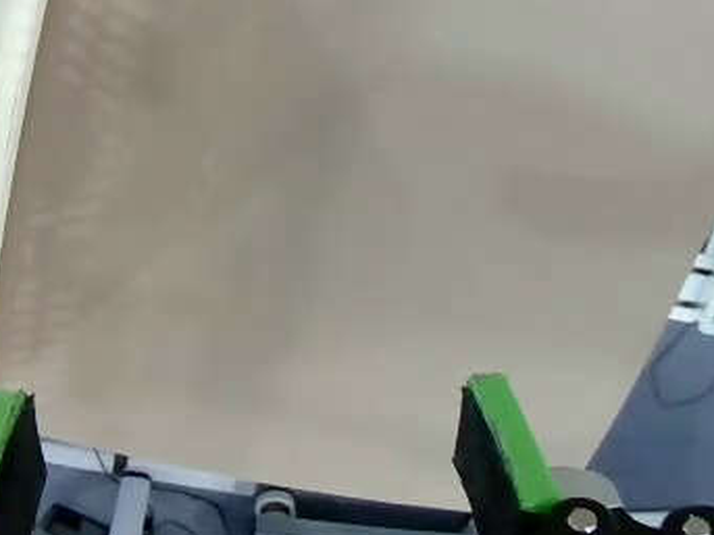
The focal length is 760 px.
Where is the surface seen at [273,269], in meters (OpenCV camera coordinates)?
(-0.040, 0.001, 0.365)

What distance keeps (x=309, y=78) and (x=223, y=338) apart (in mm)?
140

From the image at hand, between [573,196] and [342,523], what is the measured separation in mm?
1284

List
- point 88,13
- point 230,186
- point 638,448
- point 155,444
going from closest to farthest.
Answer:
point 88,13 → point 230,186 → point 155,444 → point 638,448

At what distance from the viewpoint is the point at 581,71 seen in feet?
1.100

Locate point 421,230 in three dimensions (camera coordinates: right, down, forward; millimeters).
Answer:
(31, -18, 363)

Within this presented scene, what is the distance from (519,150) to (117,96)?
187mm

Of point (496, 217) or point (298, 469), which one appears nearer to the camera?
point (496, 217)

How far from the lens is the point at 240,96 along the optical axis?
323 mm

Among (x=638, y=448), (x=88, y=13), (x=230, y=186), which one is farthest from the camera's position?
(x=638, y=448)

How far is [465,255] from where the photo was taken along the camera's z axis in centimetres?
37.2

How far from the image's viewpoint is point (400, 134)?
13.37 inches

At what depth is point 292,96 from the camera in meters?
0.325

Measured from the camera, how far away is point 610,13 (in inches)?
12.74

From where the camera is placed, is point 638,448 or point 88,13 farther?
point 638,448

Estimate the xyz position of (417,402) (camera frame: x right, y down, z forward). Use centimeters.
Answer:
(3.4, 7.5, 41.3)

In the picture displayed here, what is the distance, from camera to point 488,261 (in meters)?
0.376

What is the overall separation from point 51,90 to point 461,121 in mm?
187

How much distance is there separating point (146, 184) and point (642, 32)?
0.803 ft

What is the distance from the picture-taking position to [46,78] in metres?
0.308

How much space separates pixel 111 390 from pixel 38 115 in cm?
15.5

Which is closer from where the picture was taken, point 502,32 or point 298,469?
point 502,32

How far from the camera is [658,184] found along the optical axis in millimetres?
368
